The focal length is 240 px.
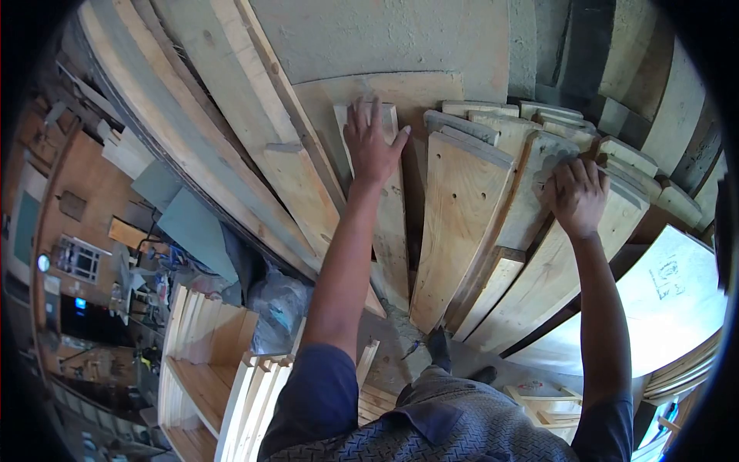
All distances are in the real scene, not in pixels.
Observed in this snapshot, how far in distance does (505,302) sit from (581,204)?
481 millimetres

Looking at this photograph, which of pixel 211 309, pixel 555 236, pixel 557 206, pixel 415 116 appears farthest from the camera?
pixel 211 309

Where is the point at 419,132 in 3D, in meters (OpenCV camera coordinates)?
(0.108, -0.218, 0.472)

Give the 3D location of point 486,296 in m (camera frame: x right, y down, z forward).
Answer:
(0.363, 0.192, 0.663)

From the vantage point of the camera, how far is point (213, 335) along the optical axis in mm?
650

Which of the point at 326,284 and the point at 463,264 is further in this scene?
the point at 463,264

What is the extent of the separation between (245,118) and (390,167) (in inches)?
13.71

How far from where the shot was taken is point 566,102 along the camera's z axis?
0.374 m

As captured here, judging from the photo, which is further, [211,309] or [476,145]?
[211,309]

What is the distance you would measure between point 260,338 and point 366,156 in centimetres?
145.2

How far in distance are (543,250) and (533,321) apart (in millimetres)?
360

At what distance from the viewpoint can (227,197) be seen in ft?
2.577

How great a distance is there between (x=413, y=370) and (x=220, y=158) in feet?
4.369

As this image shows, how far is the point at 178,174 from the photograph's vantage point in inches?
25.25

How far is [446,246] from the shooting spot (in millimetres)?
541

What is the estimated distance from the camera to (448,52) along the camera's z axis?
28.4 cm

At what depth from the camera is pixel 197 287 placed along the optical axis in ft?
6.824

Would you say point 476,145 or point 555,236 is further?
point 555,236

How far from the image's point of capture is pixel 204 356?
0.615 meters

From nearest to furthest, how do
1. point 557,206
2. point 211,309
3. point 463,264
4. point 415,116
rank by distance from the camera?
point 557,206
point 415,116
point 463,264
point 211,309

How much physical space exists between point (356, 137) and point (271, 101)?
0.188 m

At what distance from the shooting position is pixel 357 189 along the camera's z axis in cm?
37.6

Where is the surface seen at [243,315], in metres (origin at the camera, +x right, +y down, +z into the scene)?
(-0.468, 0.303, 0.771)
